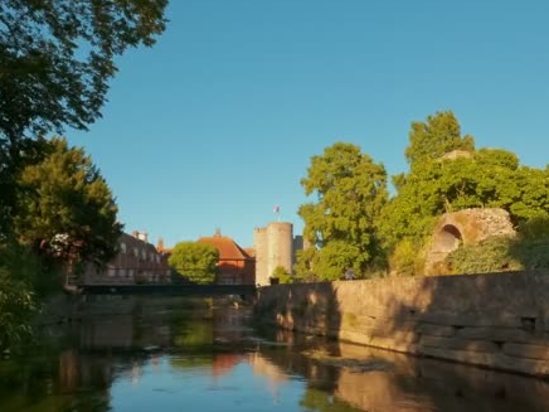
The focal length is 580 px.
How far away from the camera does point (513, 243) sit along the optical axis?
18.9 meters

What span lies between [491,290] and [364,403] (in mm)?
6831

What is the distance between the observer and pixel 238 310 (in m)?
68.3

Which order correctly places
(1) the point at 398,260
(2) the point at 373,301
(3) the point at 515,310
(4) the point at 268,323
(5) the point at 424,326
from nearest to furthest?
(3) the point at 515,310
(5) the point at 424,326
(2) the point at 373,301
(1) the point at 398,260
(4) the point at 268,323

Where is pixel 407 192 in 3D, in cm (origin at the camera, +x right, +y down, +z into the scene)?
(781, -81, 3389)

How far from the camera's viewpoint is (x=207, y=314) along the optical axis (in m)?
59.7

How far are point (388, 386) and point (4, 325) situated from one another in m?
9.32

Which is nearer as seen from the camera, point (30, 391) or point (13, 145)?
point (30, 391)

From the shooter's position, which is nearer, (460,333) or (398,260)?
(460,333)

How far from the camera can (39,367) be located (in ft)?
52.6

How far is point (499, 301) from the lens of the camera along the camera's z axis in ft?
51.2

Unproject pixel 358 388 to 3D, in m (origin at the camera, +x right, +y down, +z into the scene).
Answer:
(1.83, 3.99, 12.62)

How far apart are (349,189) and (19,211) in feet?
91.1

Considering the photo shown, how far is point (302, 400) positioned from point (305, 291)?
21.1 m

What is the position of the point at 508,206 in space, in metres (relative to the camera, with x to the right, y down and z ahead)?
(12.69, 0.00, 31.16)

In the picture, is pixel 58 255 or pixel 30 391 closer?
pixel 30 391

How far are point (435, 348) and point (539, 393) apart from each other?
646 centimetres

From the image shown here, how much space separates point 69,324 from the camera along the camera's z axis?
3862 cm

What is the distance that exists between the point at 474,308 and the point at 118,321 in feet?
108

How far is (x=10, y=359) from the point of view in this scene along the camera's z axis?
1618cm

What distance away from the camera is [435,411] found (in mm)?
10189

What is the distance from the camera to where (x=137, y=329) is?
34.7m

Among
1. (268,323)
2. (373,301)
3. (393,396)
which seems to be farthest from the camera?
(268,323)
